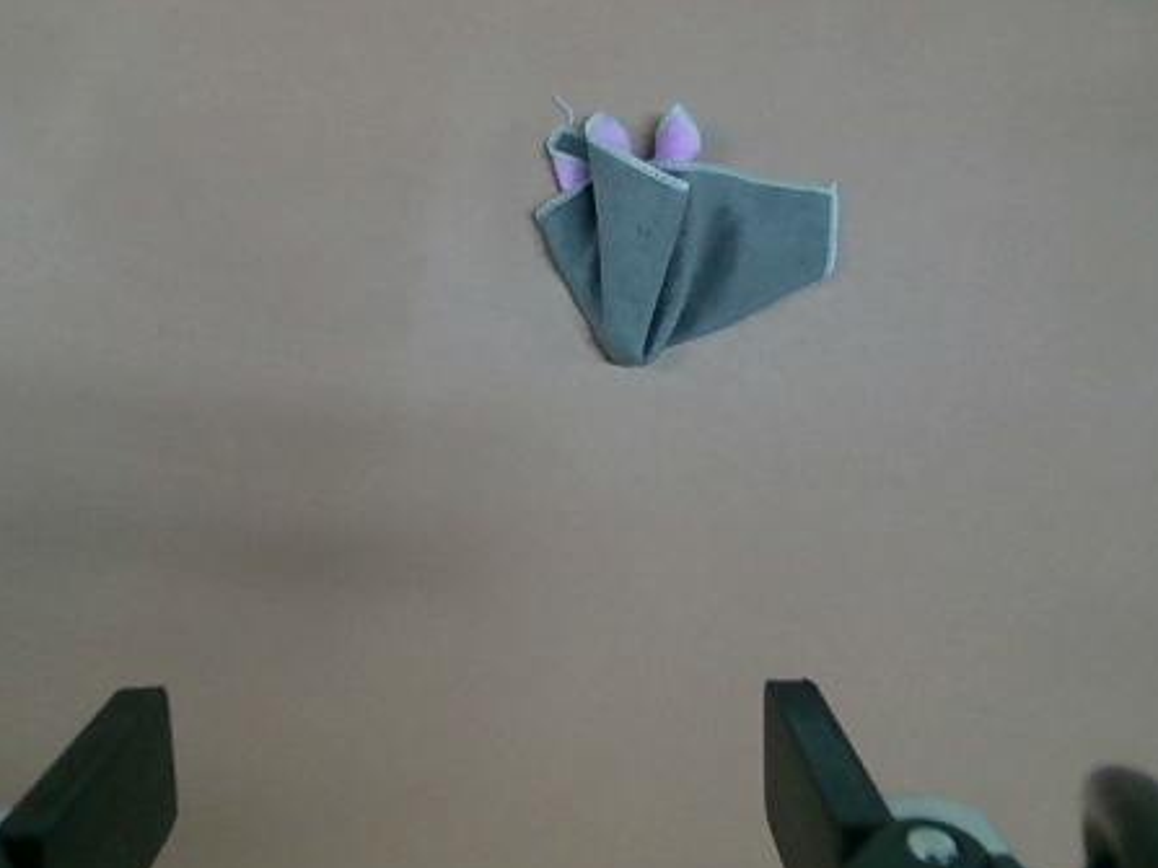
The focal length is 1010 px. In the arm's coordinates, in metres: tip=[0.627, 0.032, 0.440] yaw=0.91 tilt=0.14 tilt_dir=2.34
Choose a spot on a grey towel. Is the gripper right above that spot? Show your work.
Grey towel: at (667, 252)
Spot straight below the gripper: (499, 442)
Offset right in the picture ≈ 0.099 m
Offset up in the picture ≈ 0.111 m
Picture right, in the arm's axes = (cos(yaw), sin(yaw)) = (cos(0.91), sin(0.91)) = (0.614, 0.790)
Picture up, in the arm's axes = (-sin(yaw), cos(yaw)) = (-0.790, 0.614)
Move = offset right × picture right + offset up × picture up = 0.099 × (0.614, 0.790) + 0.111 × (-0.790, 0.614) = (-0.027, 0.146) m
New position = tip + move = (0.627, 0.032) + (-0.027, 0.146) = (0.600, 0.178) m
Distance to move = √((-0.027)² + 0.146²) = 0.148 m
Lined up (within 0.02 m)? 0.148 ≥ 0.02, so no
